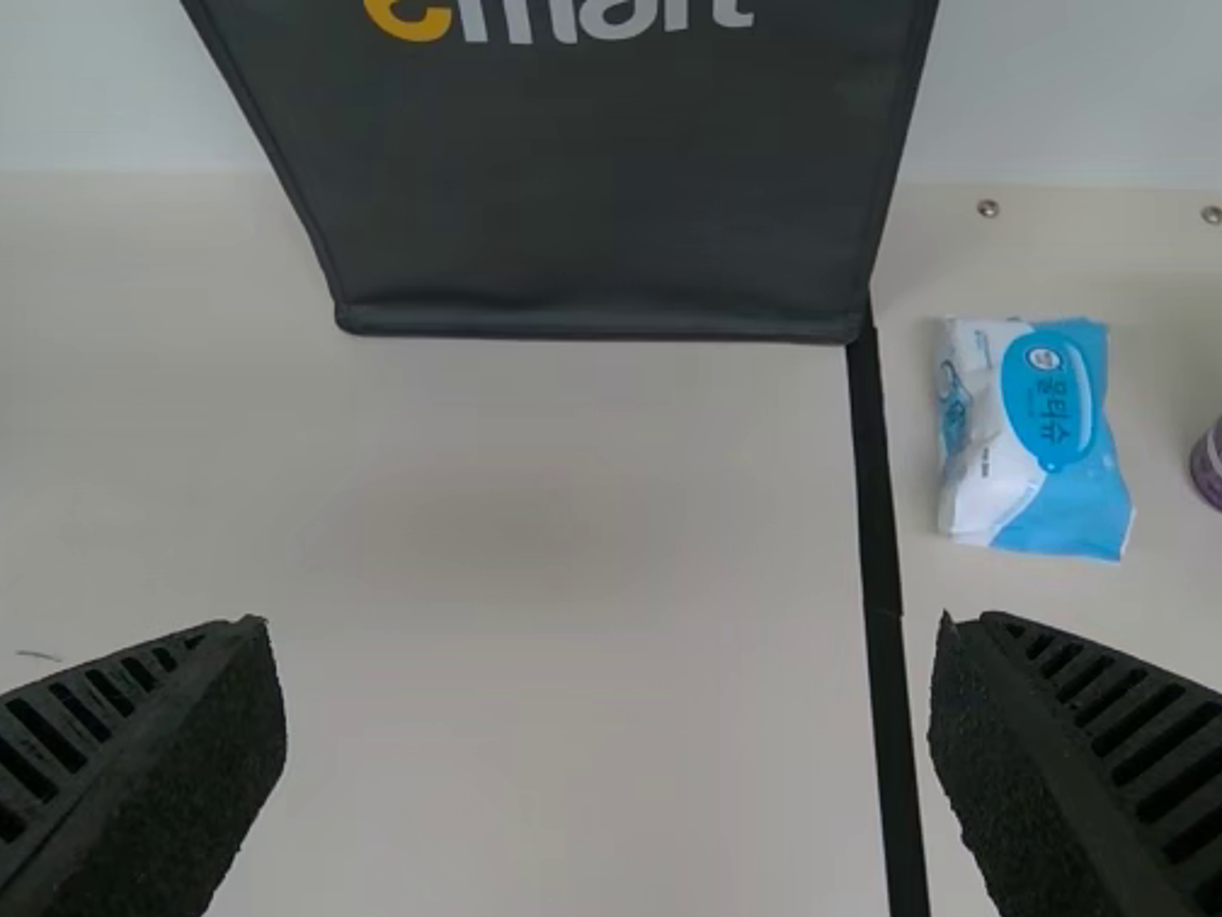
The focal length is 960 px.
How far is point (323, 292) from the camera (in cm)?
55.5
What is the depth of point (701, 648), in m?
0.464
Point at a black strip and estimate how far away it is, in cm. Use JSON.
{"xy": [876, 498], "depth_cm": 50.2}
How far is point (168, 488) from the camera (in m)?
0.499
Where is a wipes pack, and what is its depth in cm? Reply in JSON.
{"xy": [1031, 474], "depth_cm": 44.8}
